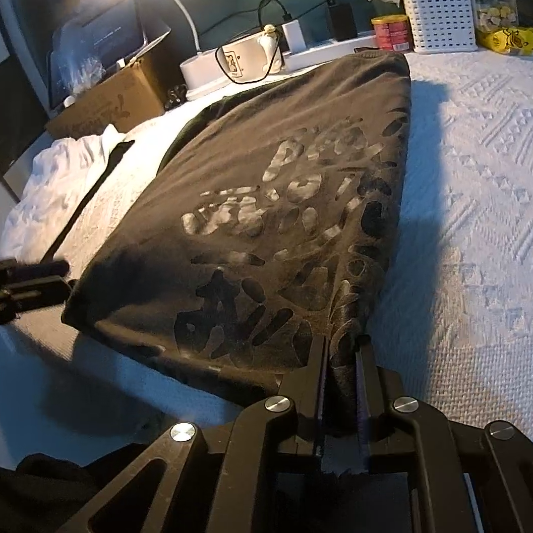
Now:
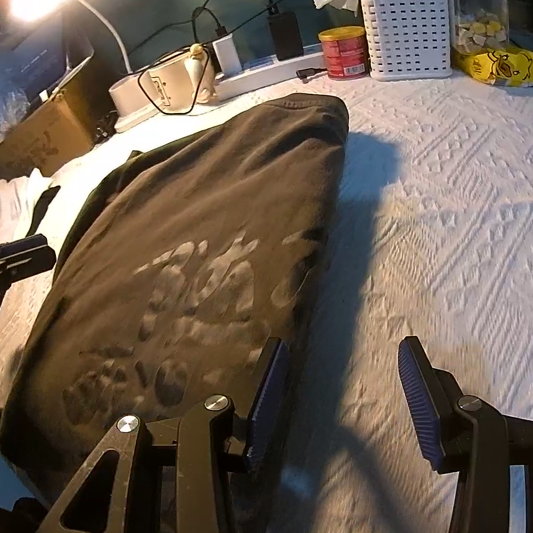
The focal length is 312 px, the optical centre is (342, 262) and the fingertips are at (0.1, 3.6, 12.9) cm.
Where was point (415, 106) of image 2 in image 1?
[452, 66]
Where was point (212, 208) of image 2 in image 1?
[316, 111]
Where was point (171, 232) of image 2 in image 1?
[282, 127]
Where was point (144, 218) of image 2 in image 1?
[255, 122]
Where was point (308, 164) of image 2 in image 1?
[389, 83]
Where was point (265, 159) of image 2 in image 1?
[353, 85]
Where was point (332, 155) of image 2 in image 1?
[404, 79]
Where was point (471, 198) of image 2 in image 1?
[501, 107]
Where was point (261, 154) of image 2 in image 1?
[350, 82]
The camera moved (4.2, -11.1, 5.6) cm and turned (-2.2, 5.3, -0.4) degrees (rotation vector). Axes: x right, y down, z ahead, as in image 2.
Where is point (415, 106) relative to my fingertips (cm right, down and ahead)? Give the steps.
Same point in image 1: (452, 66)
Lens distortion: too large to triangulate
Depth ≈ 26.9 cm
Right of the camera ≈ 7.1 cm
Down from the camera ≈ -15.1 cm
From the fingertips = (right, down, depth) - fingertips = (7.1, -15.1, 26.9) - (0.1, 3.6, 12.9) = (7.0, -18.7, 14.0) cm
Between the fingers? no
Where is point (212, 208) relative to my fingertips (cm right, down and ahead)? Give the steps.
Same point in image 1: (316, 111)
Lens distortion: too large to triangulate
Depth ≈ 19.5 cm
Right of the camera ≈ -8.8 cm
Down from the camera ≈ -3.7 cm
From the fingertips = (right, down, depth) - fingertips = (-8.8, -3.7, 19.5) - (0.1, 3.6, 12.9) = (-8.9, -7.3, 6.6) cm
Between the fingers? no
